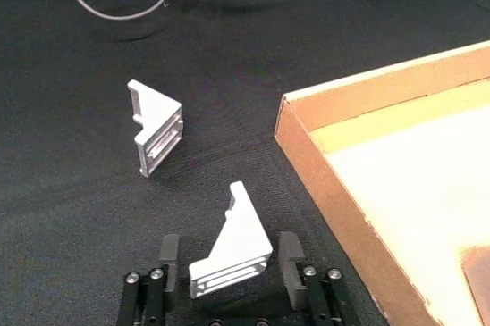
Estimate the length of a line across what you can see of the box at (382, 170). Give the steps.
Physical size ≈ 14.9 cm
Endpoints: (382, 68), (382, 313)
Size in pixels = 313 − 68 = 245 px
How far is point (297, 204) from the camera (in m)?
0.214
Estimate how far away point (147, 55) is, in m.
0.300
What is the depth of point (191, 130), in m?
0.249
